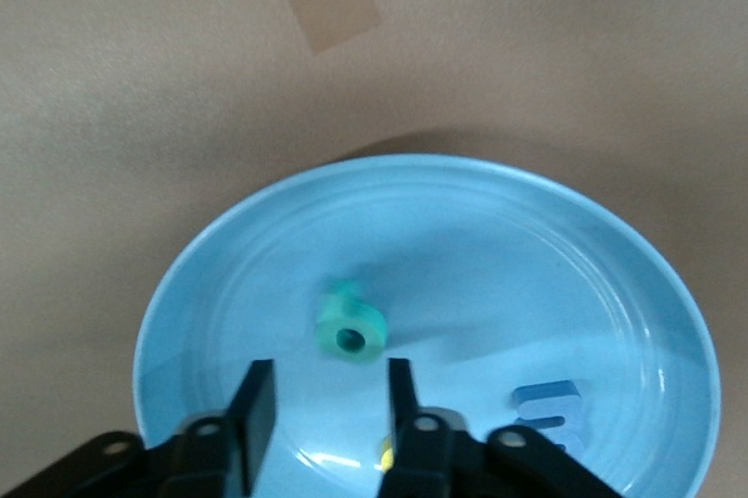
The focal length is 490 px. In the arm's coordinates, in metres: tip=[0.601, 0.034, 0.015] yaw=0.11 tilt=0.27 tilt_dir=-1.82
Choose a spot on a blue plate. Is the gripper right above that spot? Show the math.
Blue plate: pixel (506, 284)
Spot straight below the gripper: (336, 360)
Offset right in the image ≈ 0.060 m
Offset up in the image ≈ 0.029 m
Image right, in the arm's axes = (cos(yaw), sin(yaw)) = (cos(0.11), sin(0.11)) = (0.994, 0.110)
Image up, in the arm's axes = (-sin(yaw), cos(yaw)) = (-0.110, 0.994)
Move = offset right × image right + offset up × image up = 0.060 × (0.994, 0.110) + 0.029 × (-0.110, 0.994) = (0.056, 0.035) m
Target = tip + move = (0.601, 0.034) + (0.056, 0.035) = (0.657, 0.069) m
Distance to move = √(0.056² + 0.035²) = 0.066 m
Lined up (within 0.02 m)? 0.066 ≥ 0.02, so no
